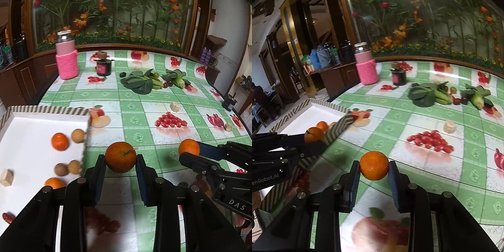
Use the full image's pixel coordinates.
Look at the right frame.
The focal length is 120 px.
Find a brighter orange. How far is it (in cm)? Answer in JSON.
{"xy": [374, 165], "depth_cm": 10.9}
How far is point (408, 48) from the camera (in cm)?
98.8
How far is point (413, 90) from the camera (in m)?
0.340
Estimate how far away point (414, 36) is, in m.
0.865
